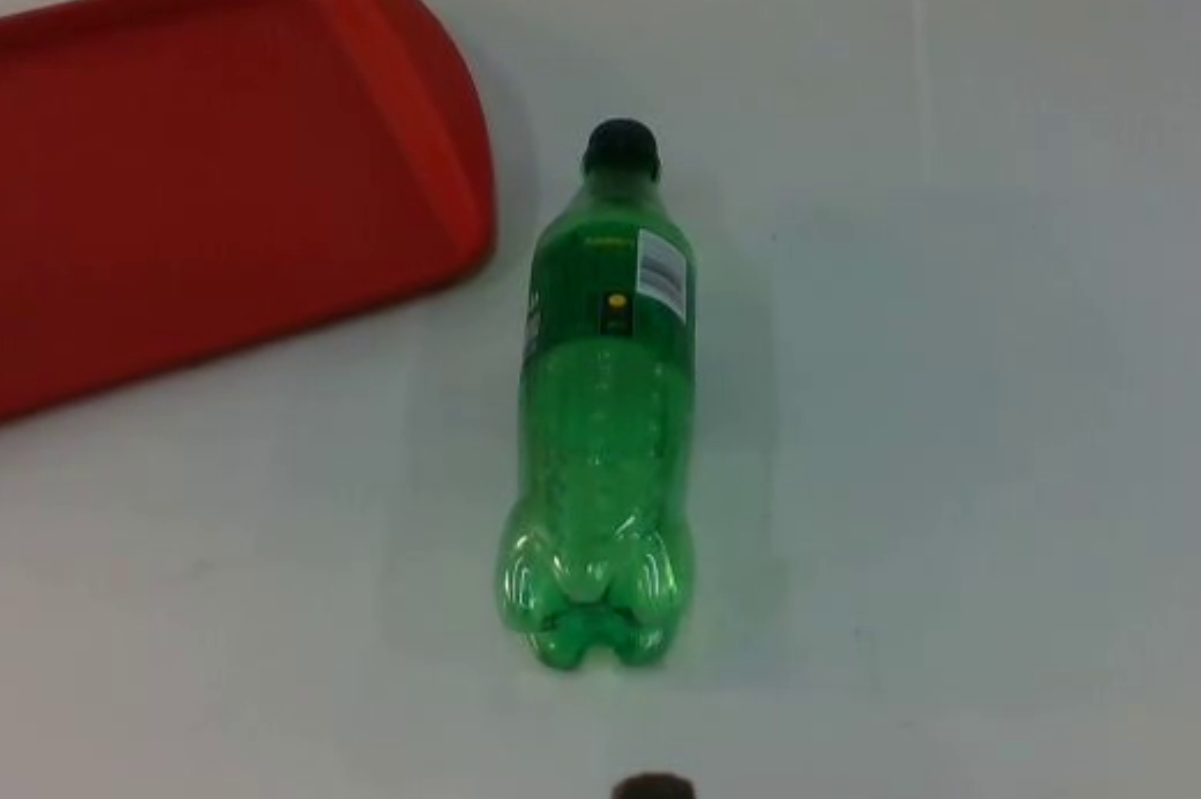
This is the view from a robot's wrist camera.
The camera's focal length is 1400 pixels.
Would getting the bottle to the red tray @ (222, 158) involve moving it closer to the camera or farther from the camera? Farther.
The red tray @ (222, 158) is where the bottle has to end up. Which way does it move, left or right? Left.
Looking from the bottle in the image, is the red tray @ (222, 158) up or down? Up.
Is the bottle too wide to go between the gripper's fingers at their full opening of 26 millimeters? Yep.
